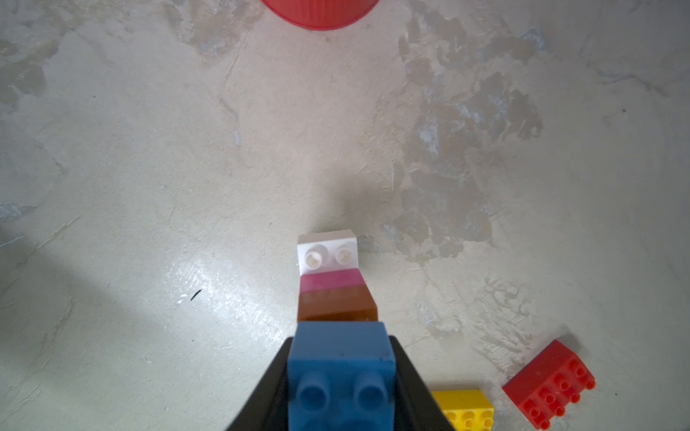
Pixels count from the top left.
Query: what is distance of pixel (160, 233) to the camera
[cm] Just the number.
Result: 17.9
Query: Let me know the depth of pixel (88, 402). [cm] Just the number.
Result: 19.3
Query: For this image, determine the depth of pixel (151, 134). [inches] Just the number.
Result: 6.6
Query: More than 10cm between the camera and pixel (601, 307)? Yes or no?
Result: yes
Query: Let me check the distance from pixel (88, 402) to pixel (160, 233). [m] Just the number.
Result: 0.142
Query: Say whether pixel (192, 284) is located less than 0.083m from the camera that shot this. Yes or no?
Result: no
